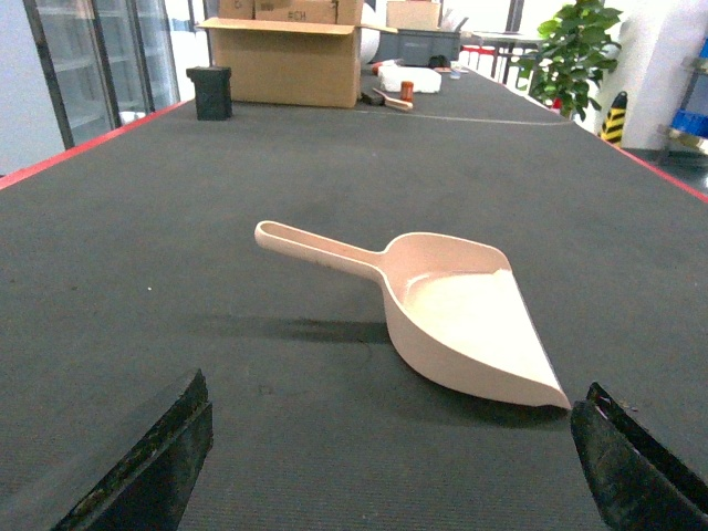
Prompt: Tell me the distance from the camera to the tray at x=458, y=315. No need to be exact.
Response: The depth is 46 centimeters.

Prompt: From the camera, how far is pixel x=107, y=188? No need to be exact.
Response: I'd say 80 centimeters.

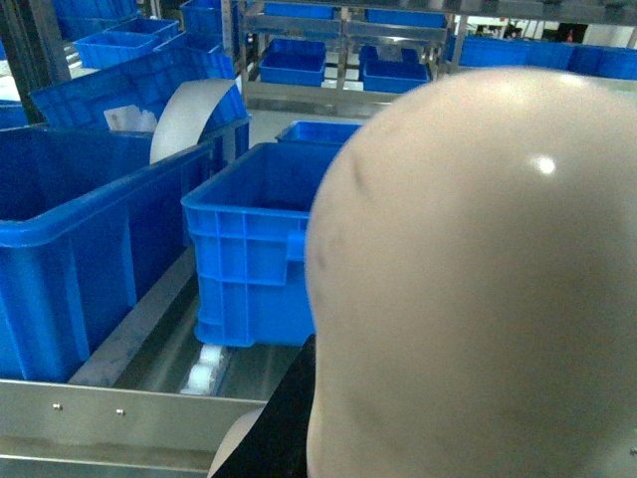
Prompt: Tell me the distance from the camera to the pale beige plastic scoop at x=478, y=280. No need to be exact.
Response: The depth is 5 centimeters.

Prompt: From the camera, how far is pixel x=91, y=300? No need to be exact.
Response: I'd say 39 centimeters.

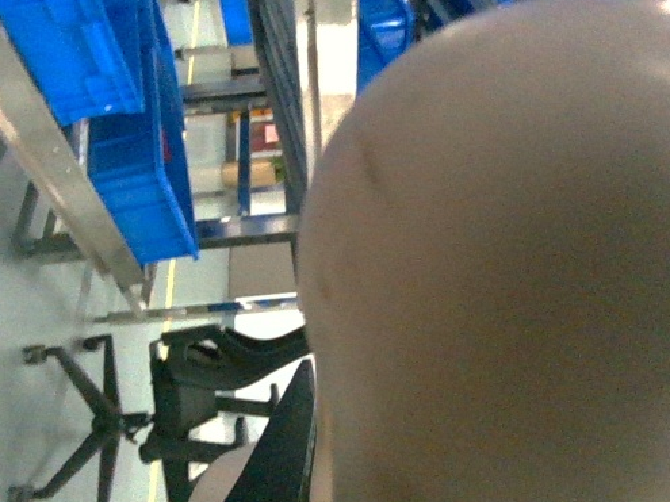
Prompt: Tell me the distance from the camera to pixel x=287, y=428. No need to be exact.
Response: The depth is 8 centimeters.

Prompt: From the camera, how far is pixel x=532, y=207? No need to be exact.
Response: I'd say 5 centimeters.

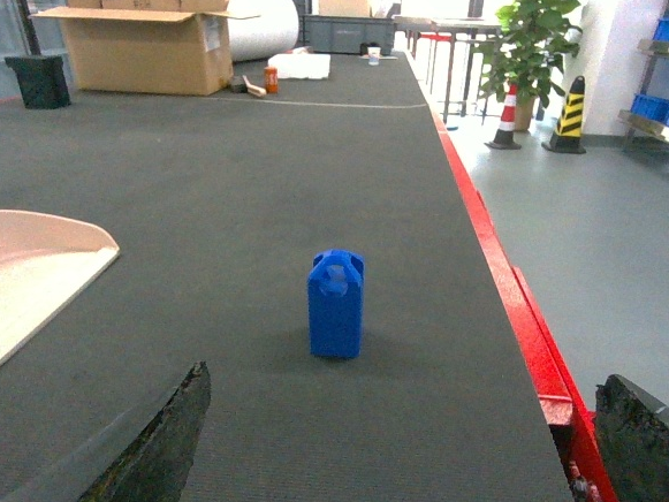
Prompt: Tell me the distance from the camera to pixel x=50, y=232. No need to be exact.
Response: The depth is 58 centimeters.

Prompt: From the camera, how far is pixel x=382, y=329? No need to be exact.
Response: I'd say 46 centimeters.

